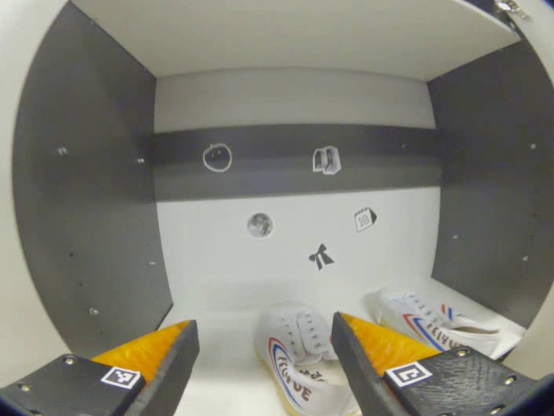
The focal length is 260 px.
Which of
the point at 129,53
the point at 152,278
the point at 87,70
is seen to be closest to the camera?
the point at 87,70

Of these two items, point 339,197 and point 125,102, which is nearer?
point 125,102

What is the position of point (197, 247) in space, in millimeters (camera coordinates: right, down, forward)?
(-128, 74, 387)

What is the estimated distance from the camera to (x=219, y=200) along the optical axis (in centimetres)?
37.8

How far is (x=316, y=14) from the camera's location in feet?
0.696

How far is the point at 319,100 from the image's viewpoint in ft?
1.206

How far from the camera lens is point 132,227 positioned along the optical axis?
288mm

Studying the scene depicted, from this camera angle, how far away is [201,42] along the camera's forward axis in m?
0.260

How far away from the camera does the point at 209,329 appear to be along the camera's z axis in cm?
35.3

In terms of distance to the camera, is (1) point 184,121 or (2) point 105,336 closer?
(2) point 105,336

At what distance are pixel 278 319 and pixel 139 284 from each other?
0.641 ft

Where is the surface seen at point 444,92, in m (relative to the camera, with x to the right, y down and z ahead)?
(0.310, -0.231, 0.338)

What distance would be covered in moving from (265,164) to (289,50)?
0.675 ft

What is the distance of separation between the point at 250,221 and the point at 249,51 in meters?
0.298

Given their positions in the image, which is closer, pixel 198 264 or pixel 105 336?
pixel 105 336

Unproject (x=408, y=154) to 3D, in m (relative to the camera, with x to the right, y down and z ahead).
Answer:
(0.236, -0.105, 0.399)

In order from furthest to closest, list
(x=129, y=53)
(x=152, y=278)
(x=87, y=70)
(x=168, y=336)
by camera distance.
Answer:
(x=152, y=278) → (x=129, y=53) → (x=87, y=70) → (x=168, y=336)

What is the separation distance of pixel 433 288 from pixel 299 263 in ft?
0.896

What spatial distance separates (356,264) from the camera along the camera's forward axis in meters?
0.423

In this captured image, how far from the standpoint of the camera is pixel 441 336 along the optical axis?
19.9cm

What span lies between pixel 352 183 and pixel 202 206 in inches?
9.56

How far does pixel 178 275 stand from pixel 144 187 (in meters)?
0.177

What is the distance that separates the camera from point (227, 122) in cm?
35.9
